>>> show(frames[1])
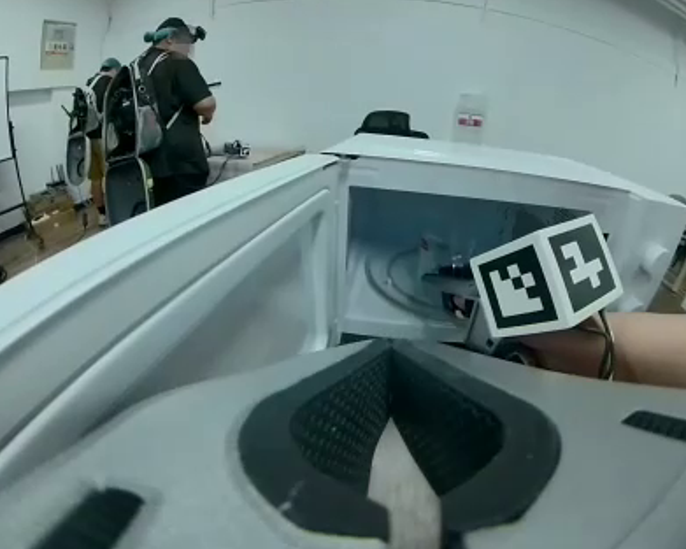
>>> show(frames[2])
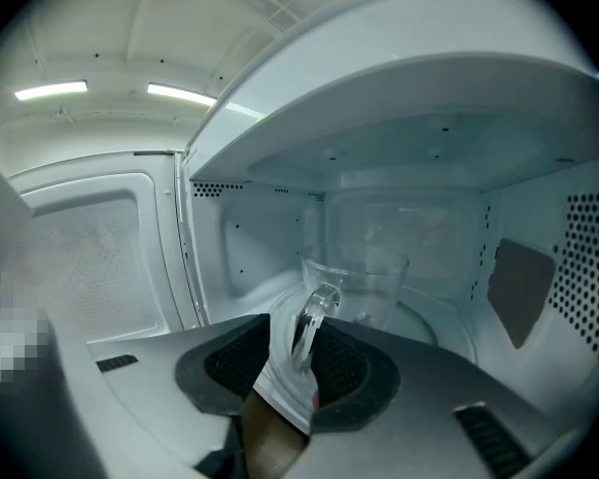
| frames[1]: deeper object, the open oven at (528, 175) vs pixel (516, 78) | pixel (516, 78) |
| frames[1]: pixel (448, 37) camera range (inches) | 60 |
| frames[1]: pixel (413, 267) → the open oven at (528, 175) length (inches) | 10 |
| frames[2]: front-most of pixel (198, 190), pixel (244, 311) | pixel (198, 190) |
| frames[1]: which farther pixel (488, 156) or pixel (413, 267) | pixel (413, 267) |
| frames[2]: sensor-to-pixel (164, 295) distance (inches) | 5 |
